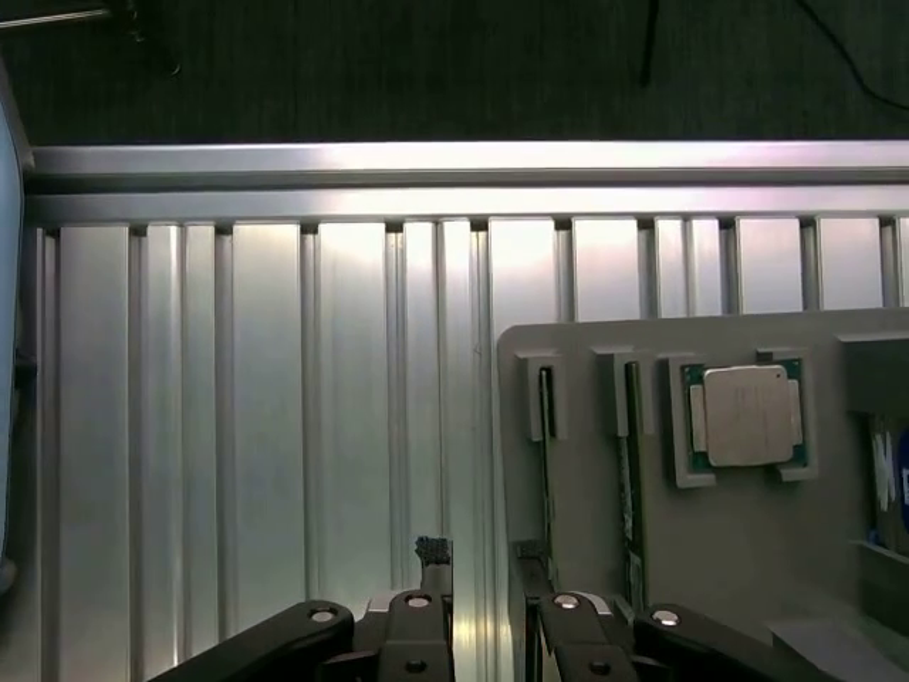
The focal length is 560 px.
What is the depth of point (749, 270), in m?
0.265
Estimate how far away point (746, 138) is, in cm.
114.7
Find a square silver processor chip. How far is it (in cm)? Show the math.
Position in the image: (746, 398)
Edges: (746, 367), (750, 465)
Size in pixels = √((750 − 746)² + (465 − 367)²) = 98 px
Actual size ≈ 4.2 cm
Distance from the camera = focal length × actual size / size in pixels = 560 × 4.2 / 98 = 24.0 cm
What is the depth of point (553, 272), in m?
0.262
